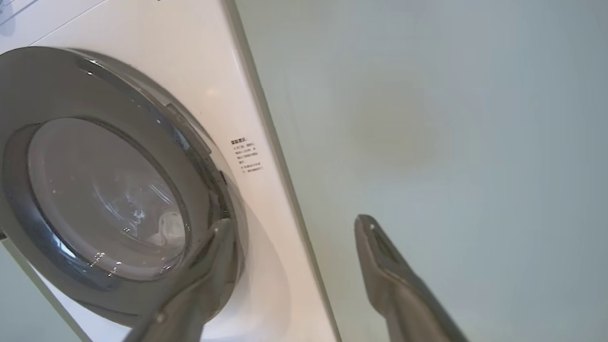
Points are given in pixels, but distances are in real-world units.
Question: Please determine how far apart the point at 25,238 and the point at 410,187 are.
Answer: 64.9 cm.

Question: Depth estimate for the point at 402,88, please.
Answer: 31.7 cm.

Question: Which of the point at 232,146 or the point at 159,272 is the shorter distance from the camera?
Answer: The point at 232,146.

Question: Checking: how far is the point at 410,187 from my camera right now?
Answer: 36.2 cm.

Question: If you measured from the camera, would the point at 300,314 or the point at 479,199 be closer?
Answer: The point at 479,199.

Question: If I'm looking through this camera, how far away is the point at 25,238?
Answer: 48.8 cm.

Question: Next, the distance between the point at 232,146 and the point at 300,314.
Answer: 30.7 cm.

